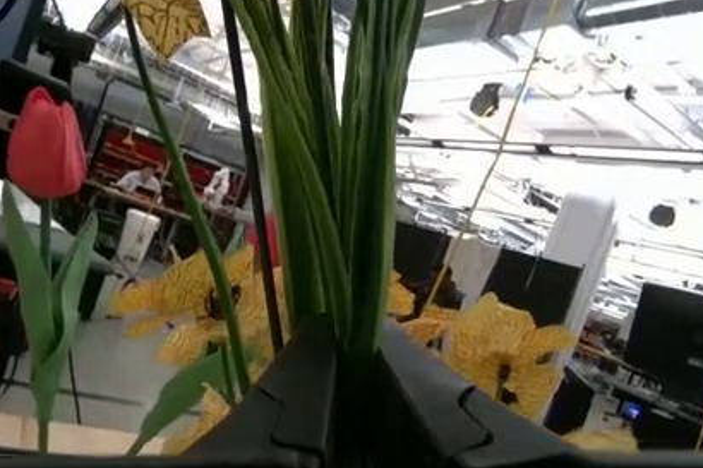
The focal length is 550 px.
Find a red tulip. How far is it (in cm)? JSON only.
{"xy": [48, 168], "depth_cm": 24.5}
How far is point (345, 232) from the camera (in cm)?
9.7
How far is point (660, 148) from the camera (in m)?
4.355
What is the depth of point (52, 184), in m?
0.247
